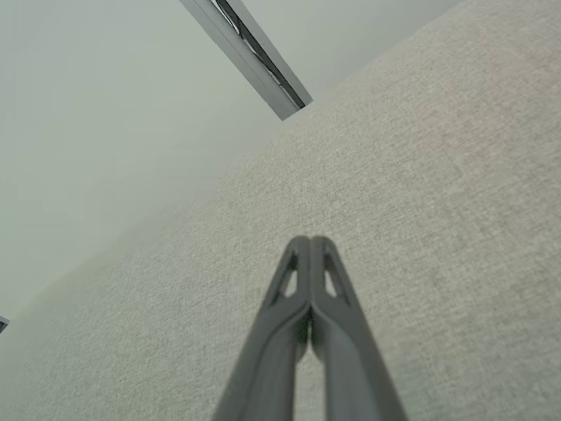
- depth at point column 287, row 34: 63.4 cm
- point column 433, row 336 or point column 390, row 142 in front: point column 433, row 336
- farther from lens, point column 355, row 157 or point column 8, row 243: point column 8, row 243
